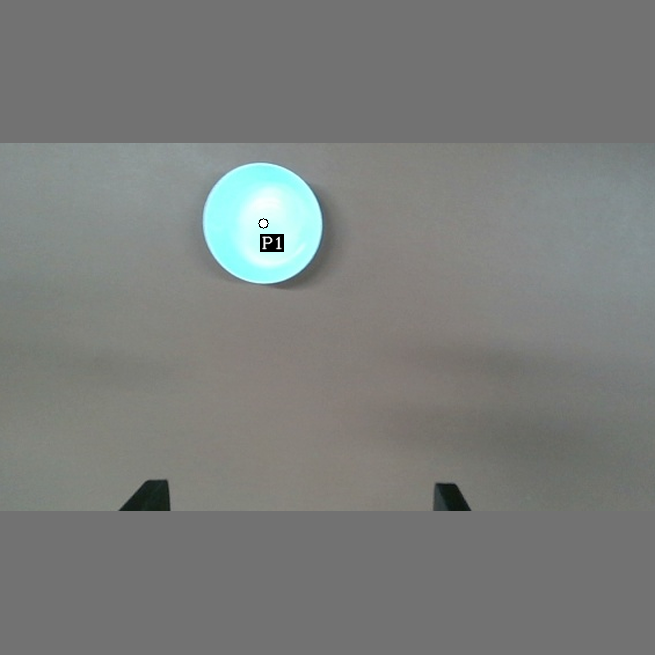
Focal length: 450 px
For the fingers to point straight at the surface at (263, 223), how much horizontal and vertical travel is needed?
Just 64 millimeters to the left and 137 millimeters up.
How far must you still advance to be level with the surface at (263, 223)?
345 millimeters from the fingertips.
